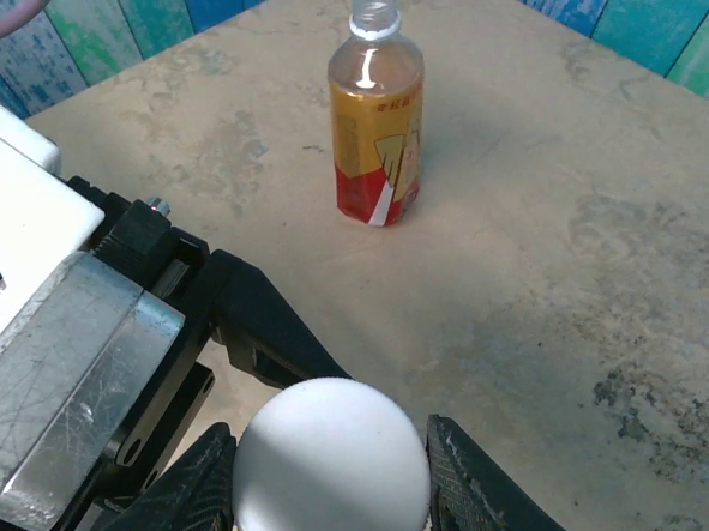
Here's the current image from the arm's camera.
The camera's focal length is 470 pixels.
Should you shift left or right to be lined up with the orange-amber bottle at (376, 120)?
right
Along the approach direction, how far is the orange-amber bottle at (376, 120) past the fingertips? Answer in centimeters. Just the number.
25.8
